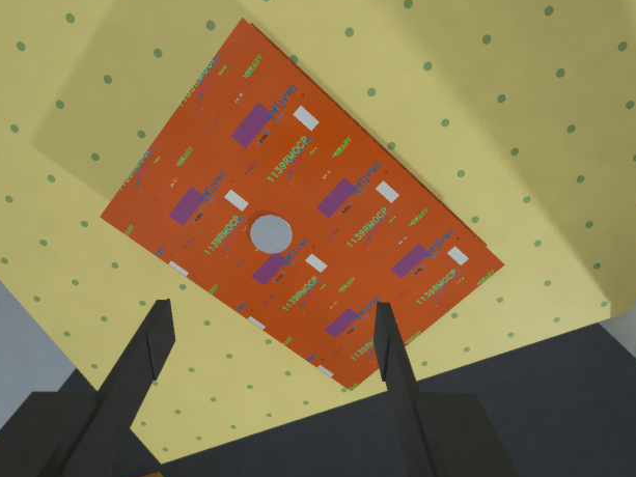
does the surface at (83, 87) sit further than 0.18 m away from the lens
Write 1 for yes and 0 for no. 1
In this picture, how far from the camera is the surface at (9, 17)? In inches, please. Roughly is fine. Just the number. 9
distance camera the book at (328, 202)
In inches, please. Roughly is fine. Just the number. 9
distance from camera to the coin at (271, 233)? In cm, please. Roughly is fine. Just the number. 24
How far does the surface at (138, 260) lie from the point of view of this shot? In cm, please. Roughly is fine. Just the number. 28
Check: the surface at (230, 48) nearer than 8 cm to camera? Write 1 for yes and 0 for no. 0
